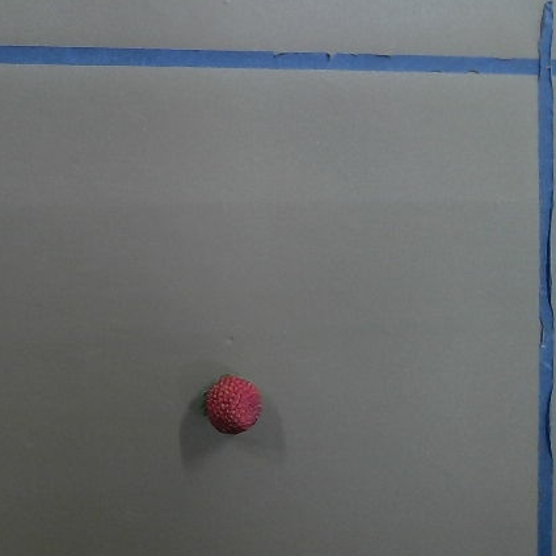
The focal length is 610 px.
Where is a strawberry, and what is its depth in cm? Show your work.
Location: (234, 397)
Opposite edges: (212, 425), (253, 384)
Size in the image = √((253 − 212)² + (425 − 384)²) = 58 px
True size ≈ 3.0 cm
Depth = focal length × true size / size in the image = 610 × 3.0 / 58 = 31.6 cm
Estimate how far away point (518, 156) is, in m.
0.36
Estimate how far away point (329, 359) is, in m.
0.35
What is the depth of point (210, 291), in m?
0.34
